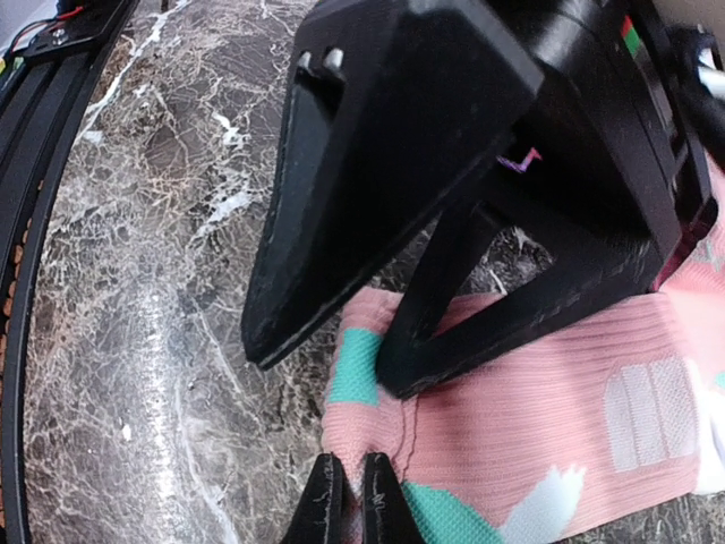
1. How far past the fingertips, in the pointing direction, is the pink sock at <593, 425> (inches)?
0.6 in.
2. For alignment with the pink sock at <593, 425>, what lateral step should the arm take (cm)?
8.4 cm to the right.
